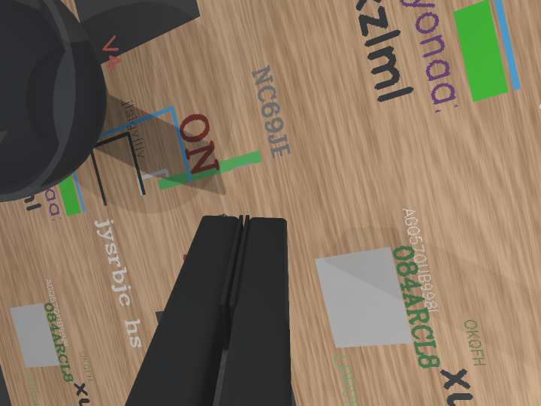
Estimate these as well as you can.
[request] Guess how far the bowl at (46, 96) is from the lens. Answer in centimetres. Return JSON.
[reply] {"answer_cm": 16.0}
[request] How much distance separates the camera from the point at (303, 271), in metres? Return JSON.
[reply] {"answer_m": 0.132}
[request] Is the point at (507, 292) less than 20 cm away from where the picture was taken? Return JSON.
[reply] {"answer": true}
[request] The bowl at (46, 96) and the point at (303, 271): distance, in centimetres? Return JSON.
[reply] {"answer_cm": 15.4}
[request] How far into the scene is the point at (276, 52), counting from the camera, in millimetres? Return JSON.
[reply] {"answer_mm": 125}
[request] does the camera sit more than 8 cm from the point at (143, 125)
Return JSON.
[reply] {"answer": true}
